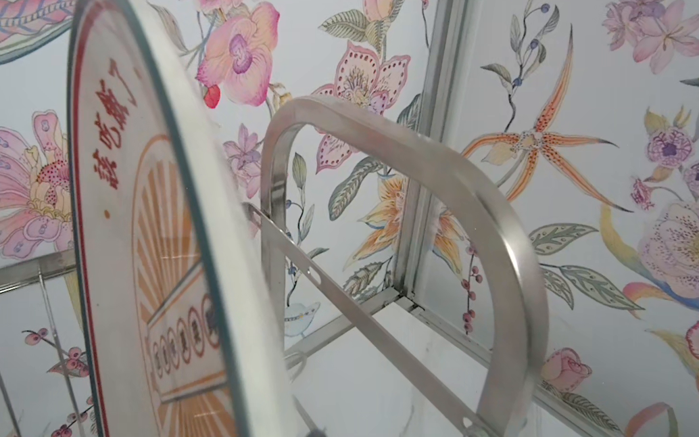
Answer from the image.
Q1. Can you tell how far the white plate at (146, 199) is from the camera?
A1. 0.15 m

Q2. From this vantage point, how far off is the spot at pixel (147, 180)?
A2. 0.14 m

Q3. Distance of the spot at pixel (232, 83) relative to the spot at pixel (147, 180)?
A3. 0.33 m

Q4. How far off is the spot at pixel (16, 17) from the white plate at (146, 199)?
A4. 0.26 m

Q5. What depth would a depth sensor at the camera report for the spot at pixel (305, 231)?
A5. 0.62 m

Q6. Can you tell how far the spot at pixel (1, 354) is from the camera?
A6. 0.38 m

